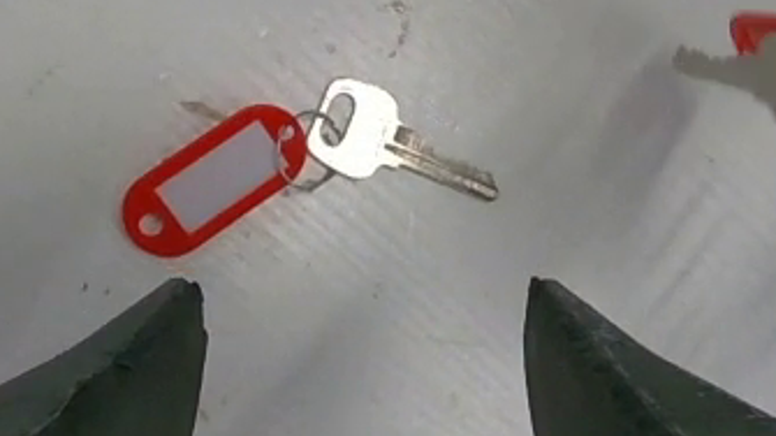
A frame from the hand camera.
Looking at this image, is the red tag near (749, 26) placed to the right or the left of the red-tagged key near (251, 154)?
a. right
b. left
a
The red tag doesn't move. Which direction in the frame, up or down, does the red-tagged key have to travel to reach it?
a. down
b. up
b
With an aperture of 1.4 in, is the gripper too narrow for the red-tagged key?
a. No
b. Yes
a
